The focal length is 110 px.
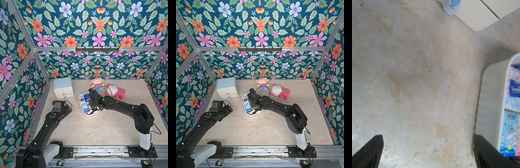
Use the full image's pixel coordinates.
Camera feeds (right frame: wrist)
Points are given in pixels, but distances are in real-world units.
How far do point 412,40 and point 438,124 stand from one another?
15.5 cm

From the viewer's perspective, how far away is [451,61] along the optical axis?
219 millimetres

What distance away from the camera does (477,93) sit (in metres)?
0.248

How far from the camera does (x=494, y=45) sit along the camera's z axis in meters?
0.272

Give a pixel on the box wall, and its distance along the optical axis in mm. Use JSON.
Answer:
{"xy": [491, 100], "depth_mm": 201}

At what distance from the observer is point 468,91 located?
0.236 meters

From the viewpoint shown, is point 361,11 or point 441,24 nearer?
point 361,11

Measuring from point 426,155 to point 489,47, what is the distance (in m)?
0.266

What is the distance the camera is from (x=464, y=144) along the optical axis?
0.231 meters

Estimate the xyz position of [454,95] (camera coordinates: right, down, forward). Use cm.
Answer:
(3.7, 2.1, 22.1)

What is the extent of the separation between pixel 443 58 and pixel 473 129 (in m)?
0.159

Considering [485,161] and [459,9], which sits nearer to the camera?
[485,161]

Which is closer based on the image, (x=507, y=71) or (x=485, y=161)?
(x=485, y=161)

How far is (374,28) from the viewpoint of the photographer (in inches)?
6.31

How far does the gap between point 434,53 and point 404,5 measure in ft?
0.310

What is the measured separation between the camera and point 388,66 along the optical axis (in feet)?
0.555

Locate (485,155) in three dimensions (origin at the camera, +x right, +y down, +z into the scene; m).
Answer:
(0.037, 0.049, 0.081)

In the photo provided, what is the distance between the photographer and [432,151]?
0.200 meters
